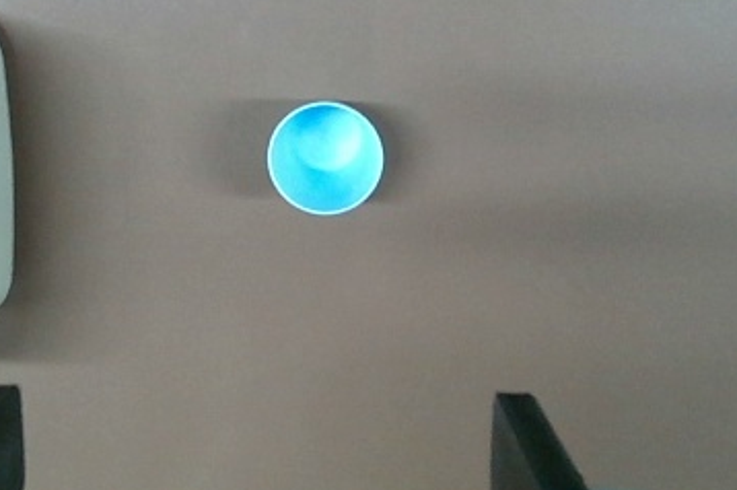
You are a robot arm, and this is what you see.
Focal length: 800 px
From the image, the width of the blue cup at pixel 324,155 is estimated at 8.7 cm.
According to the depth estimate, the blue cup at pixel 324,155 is 60.8 cm from the camera.
